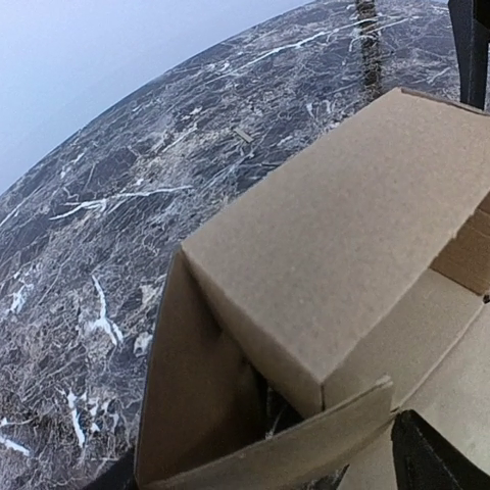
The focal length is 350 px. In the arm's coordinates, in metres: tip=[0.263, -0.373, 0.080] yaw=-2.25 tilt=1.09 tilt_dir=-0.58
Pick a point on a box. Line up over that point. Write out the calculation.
Box: at (340, 280)
Going straight down, the gripper lands at: (320, 449)
Error right in the image ≈ 0.019 m
Error up in the image ≈ 0.028 m
Image right, in the arm's axes = (cos(yaw), sin(yaw)) = (cos(-2.25), sin(-2.25)) = (-0.628, -0.778)
Image up, in the arm's axes = (-sin(yaw), cos(yaw)) = (0.778, -0.628)
Move = error right × image right + error up × image up = 0.019 × (-0.628, -0.778) + 0.028 × (0.778, -0.628) = (0.010, -0.032) m
Goal = tip + move = (0.263, -0.373) + (0.010, -0.032) = (0.273, -0.405) m
Length of the move = √(0.010² + (-0.032)²) = 0.034 m
Lined up before moving (within 0.02 m)? 0.034 ≥ 0.02, so no
